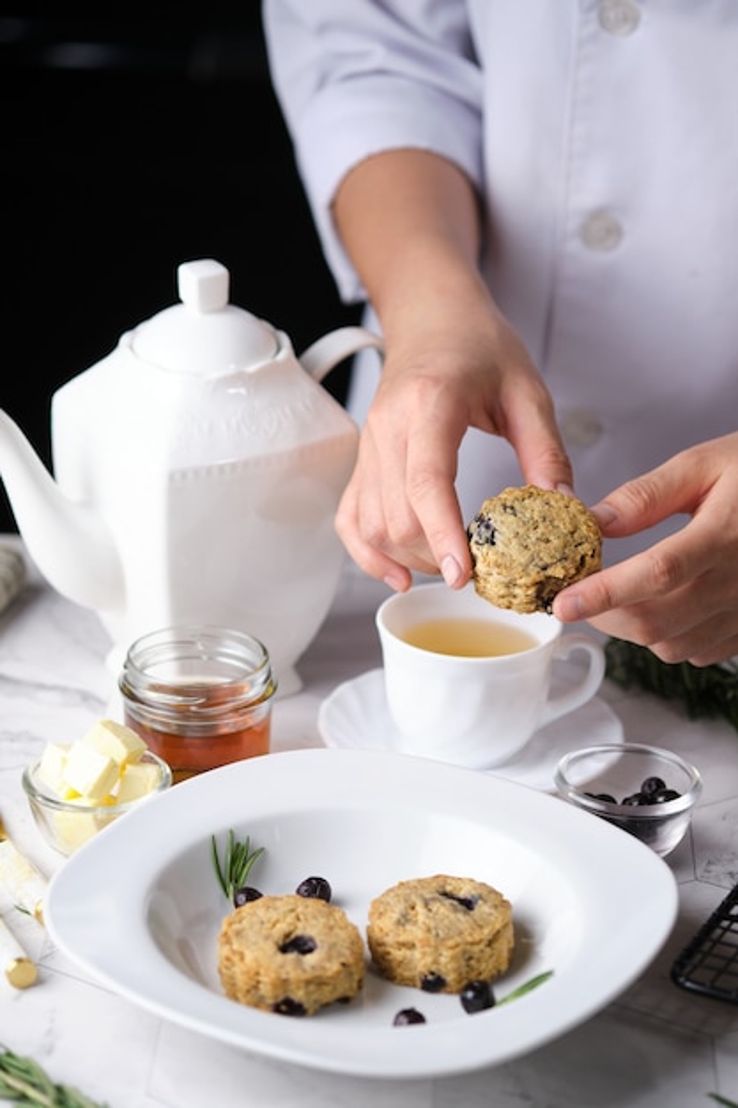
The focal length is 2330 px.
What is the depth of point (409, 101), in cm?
131.1
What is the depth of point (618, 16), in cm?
122.2
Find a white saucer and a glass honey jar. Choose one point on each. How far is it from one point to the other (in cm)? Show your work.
White saucer: pixel (531, 765), depth ≈ 108.4 cm
Glass honey jar: pixel (199, 696), depth ≈ 105.1 cm
Gap across the image ≈ 15.6 cm
Depth gap = 108.4 - 105.1 = 3.3 cm
Straight-line distance = √(gap across the image² + depth gap²) = √(15.6² + 3.3²) = 15.9 cm
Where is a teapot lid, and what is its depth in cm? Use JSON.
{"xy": [204, 328], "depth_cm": 110.3}
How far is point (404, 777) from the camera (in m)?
0.996
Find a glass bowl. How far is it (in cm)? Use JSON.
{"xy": [78, 815], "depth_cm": 97.5}
